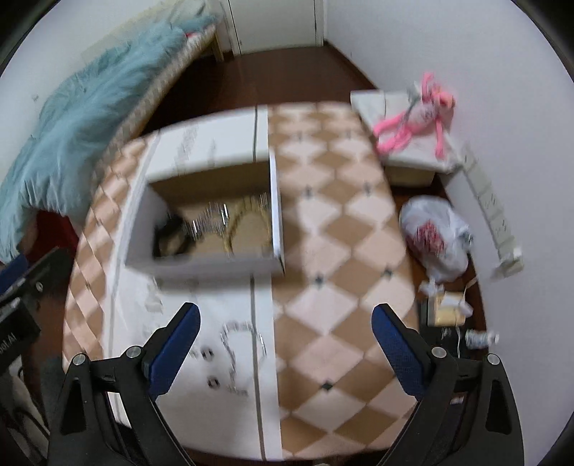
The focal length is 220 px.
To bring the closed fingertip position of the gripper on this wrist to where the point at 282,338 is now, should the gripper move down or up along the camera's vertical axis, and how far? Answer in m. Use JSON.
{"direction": "down", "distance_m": 0.067}

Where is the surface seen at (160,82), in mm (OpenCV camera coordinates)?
(-519, -671, 627)

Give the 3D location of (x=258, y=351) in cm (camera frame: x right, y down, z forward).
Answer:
(-3.0, 11.8, 22.1)

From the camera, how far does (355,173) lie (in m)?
0.302

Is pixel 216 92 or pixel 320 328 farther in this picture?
pixel 216 92

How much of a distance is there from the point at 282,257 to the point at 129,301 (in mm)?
232

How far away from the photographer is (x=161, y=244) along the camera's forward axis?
27.6 cm

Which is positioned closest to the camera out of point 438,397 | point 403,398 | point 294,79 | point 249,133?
point 438,397

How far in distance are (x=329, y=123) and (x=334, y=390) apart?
0.409 metres

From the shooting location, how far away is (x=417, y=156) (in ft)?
2.042

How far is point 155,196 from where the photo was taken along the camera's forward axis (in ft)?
0.873

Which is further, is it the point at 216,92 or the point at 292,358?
the point at 216,92

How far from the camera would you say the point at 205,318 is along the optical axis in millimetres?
240

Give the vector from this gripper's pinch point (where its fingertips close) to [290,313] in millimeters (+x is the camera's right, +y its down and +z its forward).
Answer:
(5, 40, 106)

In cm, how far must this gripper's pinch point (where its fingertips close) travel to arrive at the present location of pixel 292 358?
12.3

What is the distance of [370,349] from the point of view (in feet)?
0.689

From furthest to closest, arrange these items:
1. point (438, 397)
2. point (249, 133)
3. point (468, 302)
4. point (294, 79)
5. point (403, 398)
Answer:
point (294, 79) > point (468, 302) > point (249, 133) > point (403, 398) > point (438, 397)

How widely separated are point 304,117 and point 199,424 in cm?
50.9

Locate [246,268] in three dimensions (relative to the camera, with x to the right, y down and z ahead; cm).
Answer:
(-4.0, 2.5, 22.4)

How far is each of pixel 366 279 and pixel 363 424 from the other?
176 mm

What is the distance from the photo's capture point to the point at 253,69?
1.371 m

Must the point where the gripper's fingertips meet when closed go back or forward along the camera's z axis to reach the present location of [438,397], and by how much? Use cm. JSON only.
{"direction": "back", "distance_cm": 8.7}

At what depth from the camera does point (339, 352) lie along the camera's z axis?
0.700ft

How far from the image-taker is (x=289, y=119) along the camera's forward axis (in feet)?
1.198

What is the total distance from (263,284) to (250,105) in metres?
1.250

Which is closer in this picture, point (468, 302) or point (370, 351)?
point (370, 351)

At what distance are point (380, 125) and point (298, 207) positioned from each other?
0.625 m
